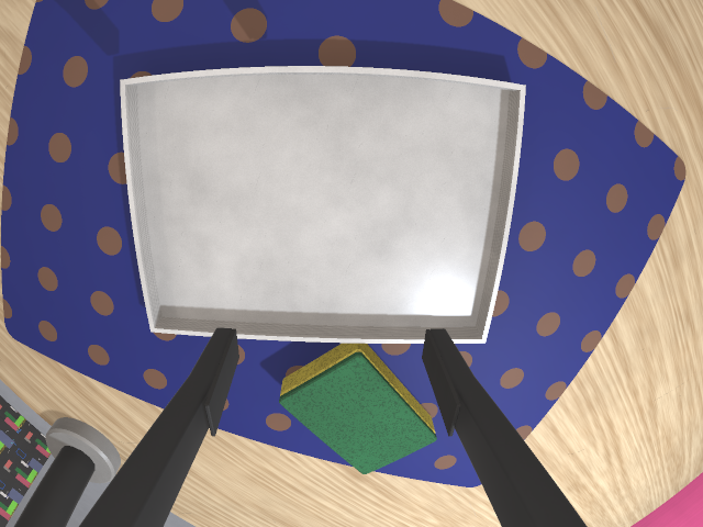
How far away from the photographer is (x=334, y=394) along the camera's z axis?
275mm

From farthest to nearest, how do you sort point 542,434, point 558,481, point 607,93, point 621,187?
point 558,481 → point 542,434 → point 621,187 → point 607,93

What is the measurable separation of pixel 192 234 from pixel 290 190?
0.239 ft

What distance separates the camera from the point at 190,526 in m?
1.381

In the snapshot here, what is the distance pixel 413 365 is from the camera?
0.989ft

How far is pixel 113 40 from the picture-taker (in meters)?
0.198

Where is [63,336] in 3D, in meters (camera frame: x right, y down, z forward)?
(-0.252, 0.065, 0.283)

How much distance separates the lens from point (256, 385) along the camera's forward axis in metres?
0.305

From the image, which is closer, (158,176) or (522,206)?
(158,176)

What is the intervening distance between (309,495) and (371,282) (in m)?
0.257

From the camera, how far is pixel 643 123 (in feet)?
0.766

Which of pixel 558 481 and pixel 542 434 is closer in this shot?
pixel 542 434

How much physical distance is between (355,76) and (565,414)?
1.162 feet

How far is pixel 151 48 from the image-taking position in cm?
20.3

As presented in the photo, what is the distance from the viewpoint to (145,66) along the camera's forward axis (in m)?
0.207

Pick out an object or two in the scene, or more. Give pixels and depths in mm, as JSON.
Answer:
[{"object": "tray", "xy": [321, 201], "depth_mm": 246}, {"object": "sponge", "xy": [357, 407], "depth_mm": 281}]

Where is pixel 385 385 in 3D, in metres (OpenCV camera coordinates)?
(0.025, 0.086, 0.273)

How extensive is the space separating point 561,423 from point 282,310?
30.0cm
